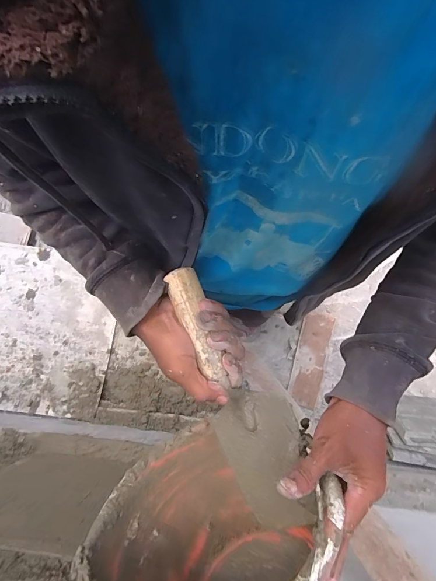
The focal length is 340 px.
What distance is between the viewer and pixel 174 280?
1.134 ft

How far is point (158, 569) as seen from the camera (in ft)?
1.241

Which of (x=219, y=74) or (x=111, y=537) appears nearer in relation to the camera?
(x=219, y=74)

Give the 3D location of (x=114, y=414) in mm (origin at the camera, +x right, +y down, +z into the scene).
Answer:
(-356, 428, 1180)

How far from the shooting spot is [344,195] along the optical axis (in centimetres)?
23.1

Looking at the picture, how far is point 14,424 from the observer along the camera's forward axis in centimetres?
104.1

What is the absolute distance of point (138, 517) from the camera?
389 millimetres

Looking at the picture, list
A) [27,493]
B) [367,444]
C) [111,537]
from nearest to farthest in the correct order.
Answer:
[367,444] → [111,537] → [27,493]

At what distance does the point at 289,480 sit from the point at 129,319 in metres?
0.205

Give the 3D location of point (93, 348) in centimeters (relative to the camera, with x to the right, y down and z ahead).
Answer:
(-45.7, 21.4, 125.7)

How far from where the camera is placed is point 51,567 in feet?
1.696

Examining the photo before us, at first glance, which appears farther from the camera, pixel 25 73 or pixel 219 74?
pixel 219 74

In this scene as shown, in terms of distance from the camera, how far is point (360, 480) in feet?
0.943

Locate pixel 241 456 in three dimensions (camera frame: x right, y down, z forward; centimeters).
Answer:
(2.5, 17.7, 36.4)

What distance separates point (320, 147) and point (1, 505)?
85.2cm

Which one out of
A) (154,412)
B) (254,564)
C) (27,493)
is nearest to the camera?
(254,564)

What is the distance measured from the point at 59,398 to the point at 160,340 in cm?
104.7

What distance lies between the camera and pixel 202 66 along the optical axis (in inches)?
6.56

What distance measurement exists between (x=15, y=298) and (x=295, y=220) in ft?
4.274

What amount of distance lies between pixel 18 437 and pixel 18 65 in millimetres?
1147

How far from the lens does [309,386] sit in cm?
122.5

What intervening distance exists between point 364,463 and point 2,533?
24.98 inches
